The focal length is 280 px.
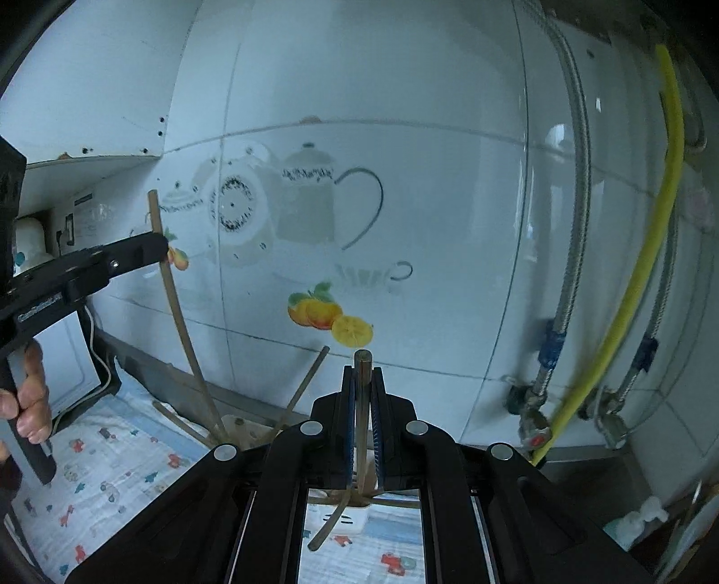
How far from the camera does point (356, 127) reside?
225 mm

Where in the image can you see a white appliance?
[67, 359]

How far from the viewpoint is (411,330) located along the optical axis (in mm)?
281

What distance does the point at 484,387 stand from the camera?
282 mm

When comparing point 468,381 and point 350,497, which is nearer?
point 350,497

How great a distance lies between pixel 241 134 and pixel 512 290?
335mm

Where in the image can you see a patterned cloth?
[112,476]

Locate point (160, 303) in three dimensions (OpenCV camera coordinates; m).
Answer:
(-0.324, -0.003, 0.367)

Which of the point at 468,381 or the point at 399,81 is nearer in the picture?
the point at 399,81

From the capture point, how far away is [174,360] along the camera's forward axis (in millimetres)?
403

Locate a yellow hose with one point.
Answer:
(647, 269)

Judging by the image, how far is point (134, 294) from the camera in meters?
0.382

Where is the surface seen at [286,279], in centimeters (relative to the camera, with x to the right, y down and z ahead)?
(-8.0, -2.8, 29.5)

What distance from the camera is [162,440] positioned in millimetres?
363

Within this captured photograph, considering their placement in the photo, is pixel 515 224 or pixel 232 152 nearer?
pixel 515 224

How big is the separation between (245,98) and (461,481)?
0.367 m

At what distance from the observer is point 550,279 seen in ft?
0.744

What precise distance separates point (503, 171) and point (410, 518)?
441mm

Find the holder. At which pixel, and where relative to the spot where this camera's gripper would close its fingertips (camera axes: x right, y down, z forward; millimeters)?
(242,431), offset (-140, 115, 158)

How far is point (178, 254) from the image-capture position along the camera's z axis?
0.323 m

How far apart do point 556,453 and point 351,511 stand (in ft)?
0.944
